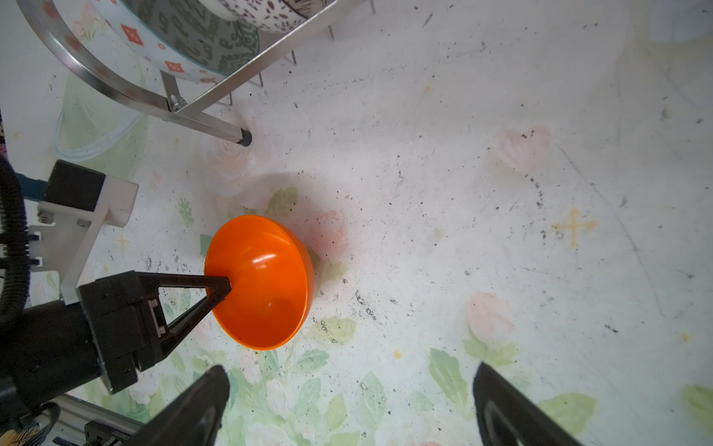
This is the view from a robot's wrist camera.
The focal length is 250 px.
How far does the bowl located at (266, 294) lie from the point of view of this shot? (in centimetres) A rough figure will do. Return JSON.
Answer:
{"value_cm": 26}
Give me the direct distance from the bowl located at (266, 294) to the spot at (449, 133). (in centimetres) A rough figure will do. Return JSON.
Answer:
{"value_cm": 22}
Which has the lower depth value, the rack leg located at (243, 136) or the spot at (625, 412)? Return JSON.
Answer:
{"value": "spot at (625, 412)"}
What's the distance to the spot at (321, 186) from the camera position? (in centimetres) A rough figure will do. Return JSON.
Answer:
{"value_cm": 25}
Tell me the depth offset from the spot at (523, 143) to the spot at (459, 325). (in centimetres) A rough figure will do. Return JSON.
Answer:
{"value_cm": 3}
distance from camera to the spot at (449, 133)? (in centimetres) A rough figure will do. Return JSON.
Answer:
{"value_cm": 21}
